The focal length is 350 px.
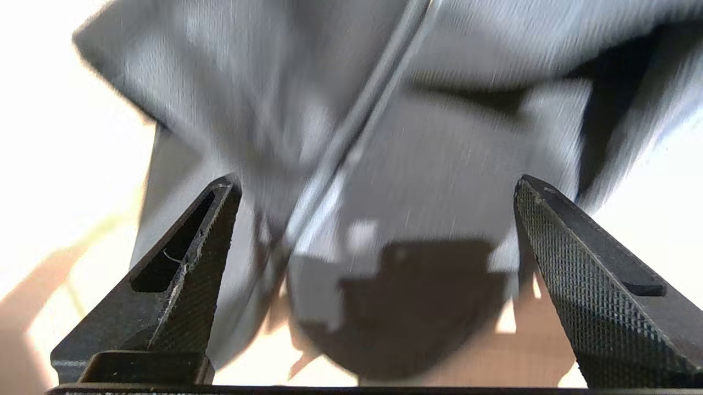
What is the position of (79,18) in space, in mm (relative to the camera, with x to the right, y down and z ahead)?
(-153, -102, 197)

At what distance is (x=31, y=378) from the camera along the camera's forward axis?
215mm

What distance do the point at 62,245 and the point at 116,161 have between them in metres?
0.064

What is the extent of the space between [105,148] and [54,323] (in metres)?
0.111

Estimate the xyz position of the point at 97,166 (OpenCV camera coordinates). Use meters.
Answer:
(-0.142, -0.019, 0.196)

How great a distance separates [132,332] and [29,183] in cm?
21.6

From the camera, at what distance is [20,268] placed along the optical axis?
217 millimetres

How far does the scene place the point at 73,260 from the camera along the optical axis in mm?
203

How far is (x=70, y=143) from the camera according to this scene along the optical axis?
201 mm

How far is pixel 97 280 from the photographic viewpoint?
0.198m

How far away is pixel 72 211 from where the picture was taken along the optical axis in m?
0.203

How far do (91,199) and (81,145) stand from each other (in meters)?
0.031

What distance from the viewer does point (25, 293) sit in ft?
0.707

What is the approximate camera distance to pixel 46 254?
0.688 feet

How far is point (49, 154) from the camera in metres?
0.207

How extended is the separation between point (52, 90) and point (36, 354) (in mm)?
158

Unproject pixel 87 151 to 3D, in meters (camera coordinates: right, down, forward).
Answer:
(-0.149, -0.028, 0.197)
